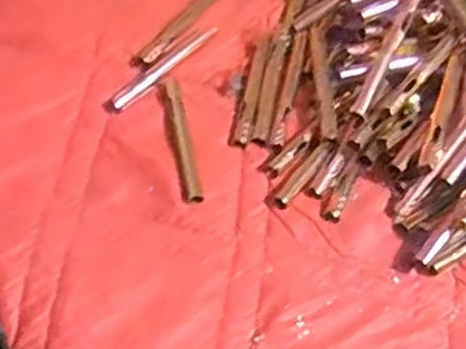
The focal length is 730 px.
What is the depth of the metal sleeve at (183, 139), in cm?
43.4
